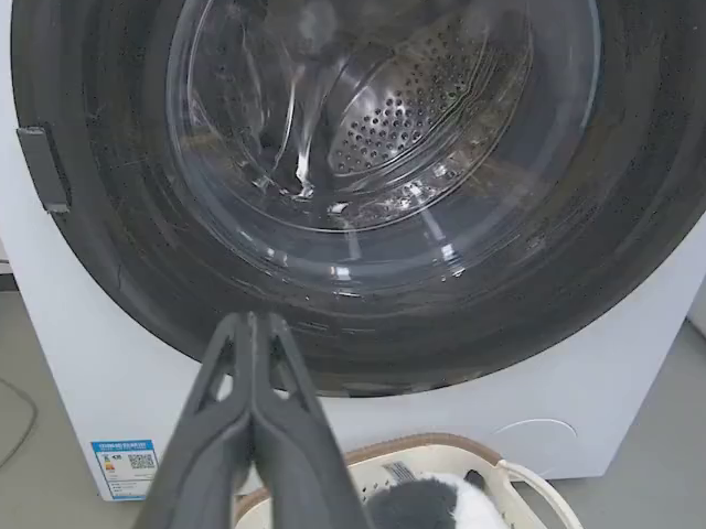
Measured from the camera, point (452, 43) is 0.42 m away.
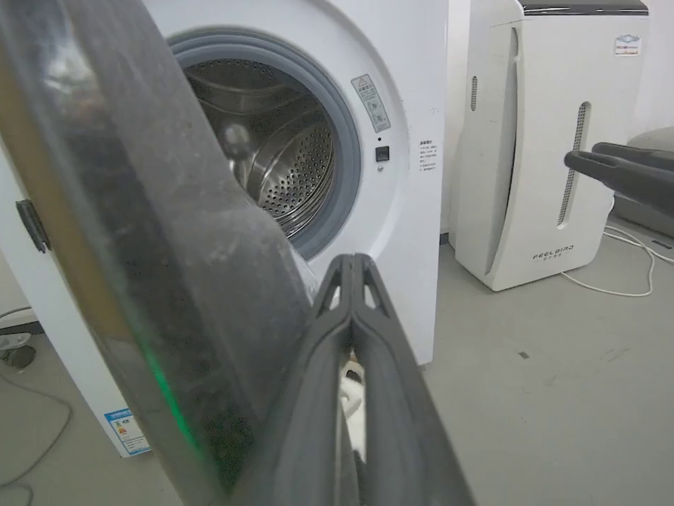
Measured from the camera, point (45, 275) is 0.44 m away.
